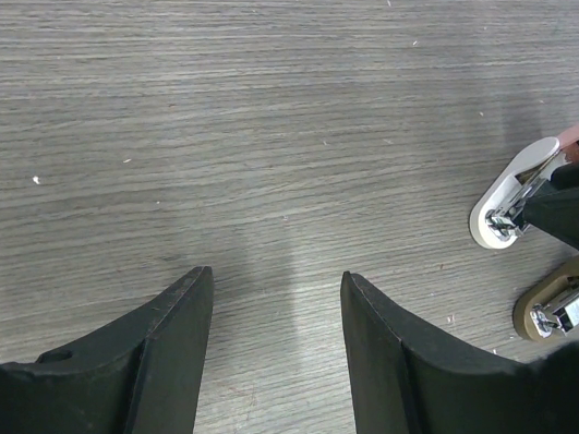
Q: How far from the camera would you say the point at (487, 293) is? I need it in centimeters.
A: Approximately 23.3 cm.
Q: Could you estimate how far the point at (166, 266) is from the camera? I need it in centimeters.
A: Approximately 18.5 cm.
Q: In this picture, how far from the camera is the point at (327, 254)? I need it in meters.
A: Approximately 0.207 m.
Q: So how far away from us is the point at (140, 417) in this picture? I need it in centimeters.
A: Approximately 7.0 cm.
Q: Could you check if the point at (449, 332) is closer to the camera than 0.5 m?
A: Yes.
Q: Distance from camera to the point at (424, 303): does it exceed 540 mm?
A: No.
